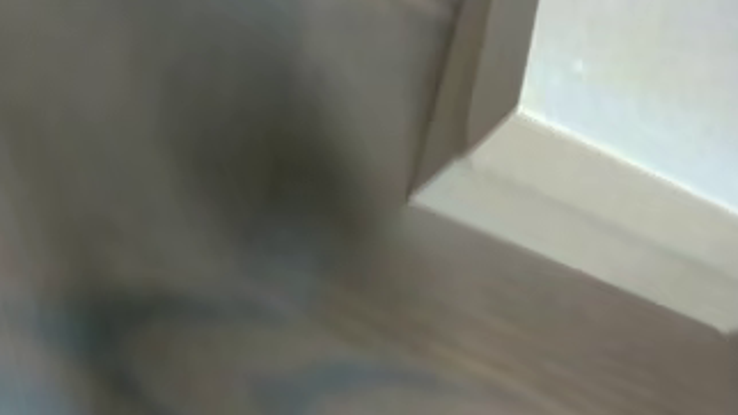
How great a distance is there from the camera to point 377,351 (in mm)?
342

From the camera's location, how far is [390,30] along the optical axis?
1.321 feet

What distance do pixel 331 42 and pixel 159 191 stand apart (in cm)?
12.2

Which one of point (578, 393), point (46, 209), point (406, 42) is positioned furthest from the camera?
point (406, 42)

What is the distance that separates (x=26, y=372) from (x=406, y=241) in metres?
0.182

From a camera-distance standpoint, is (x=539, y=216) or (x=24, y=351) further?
(x=539, y=216)

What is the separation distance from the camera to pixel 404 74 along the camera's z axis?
0.396 m

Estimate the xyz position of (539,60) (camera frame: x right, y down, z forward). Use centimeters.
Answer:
(6.3, -5.5, 28.9)

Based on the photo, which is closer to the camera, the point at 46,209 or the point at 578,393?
the point at 46,209

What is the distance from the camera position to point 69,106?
0.327 meters

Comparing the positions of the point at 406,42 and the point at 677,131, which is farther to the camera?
the point at 406,42

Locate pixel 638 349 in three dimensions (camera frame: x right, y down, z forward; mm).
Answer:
(137, 73, 393)

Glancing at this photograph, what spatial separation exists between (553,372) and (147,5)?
26.6 centimetres

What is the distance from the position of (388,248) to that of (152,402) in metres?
0.131

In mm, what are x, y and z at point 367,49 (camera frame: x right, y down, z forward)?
(-2, -82, 394)

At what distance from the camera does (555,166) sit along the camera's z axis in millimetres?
304

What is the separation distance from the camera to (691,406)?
0.394 m

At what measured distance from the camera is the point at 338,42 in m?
0.388

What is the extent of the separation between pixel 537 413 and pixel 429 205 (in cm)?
11.2

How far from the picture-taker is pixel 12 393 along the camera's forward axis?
0.281 m

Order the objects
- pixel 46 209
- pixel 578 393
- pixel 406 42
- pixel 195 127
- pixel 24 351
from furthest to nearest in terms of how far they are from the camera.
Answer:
pixel 406 42, pixel 578 393, pixel 195 127, pixel 46 209, pixel 24 351

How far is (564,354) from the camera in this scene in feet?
1.236

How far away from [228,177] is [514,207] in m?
0.133
